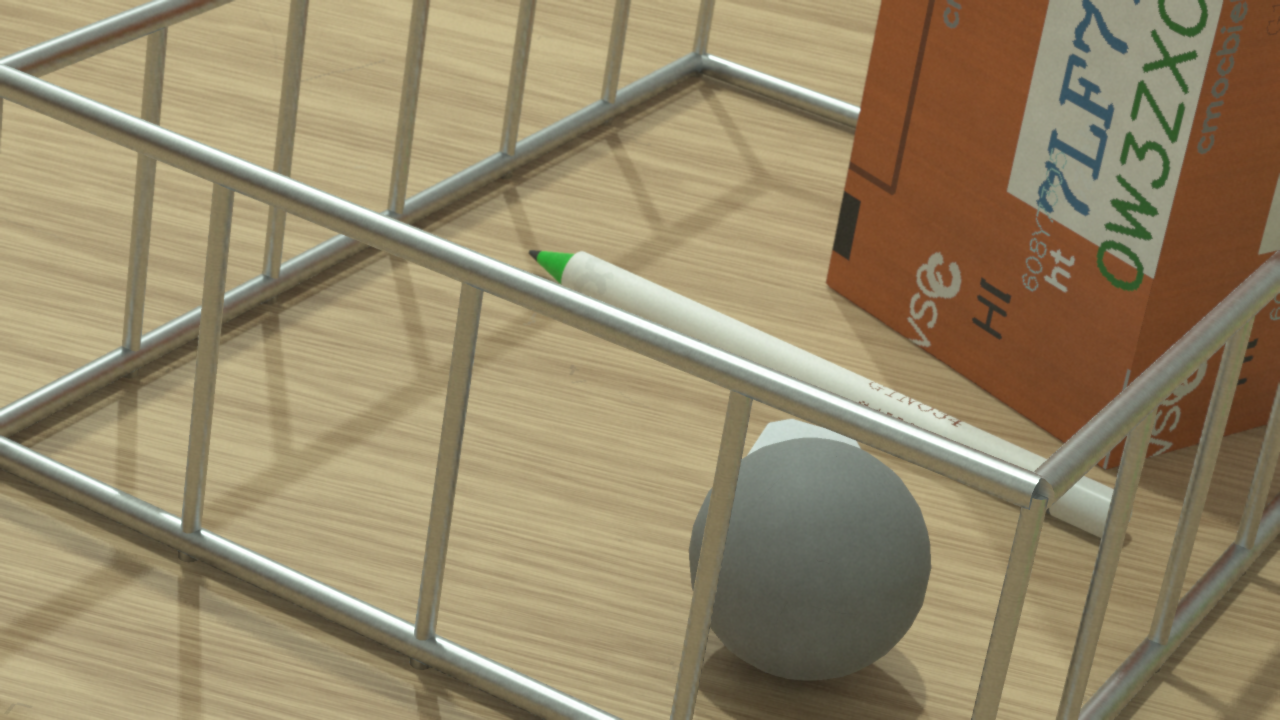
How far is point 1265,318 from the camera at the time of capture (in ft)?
2.142

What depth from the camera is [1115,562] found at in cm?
51.7

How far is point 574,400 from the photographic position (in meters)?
0.636

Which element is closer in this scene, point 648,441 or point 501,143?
point 648,441

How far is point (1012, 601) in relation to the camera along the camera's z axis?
47.3 cm

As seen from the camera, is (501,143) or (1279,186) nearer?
(1279,186)

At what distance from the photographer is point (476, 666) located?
1.745 ft

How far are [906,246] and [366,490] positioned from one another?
149 millimetres

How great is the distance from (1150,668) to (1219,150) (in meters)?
0.112

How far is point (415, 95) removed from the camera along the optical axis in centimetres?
67.5

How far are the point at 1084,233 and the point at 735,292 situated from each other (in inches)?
3.58

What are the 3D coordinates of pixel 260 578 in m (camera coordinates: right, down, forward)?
(-0.067, 0.039, 0.549)

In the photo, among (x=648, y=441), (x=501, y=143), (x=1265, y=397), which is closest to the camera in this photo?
(x=648, y=441)

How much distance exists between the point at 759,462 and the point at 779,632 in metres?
0.030

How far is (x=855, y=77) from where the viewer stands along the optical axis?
820 mm

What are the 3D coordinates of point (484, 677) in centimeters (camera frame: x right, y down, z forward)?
(-2.7, 5.4, 53.1)

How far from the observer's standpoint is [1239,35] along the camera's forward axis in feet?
1.978

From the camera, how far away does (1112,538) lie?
51.5cm

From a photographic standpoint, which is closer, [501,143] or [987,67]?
[987,67]

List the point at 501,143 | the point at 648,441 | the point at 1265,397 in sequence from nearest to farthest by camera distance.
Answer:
1. the point at 648,441
2. the point at 1265,397
3. the point at 501,143

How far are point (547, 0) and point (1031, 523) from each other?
15.65 inches

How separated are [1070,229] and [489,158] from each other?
0.150m

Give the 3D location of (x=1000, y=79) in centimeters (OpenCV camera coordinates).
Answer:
(7.5, -5.8, 64.6)
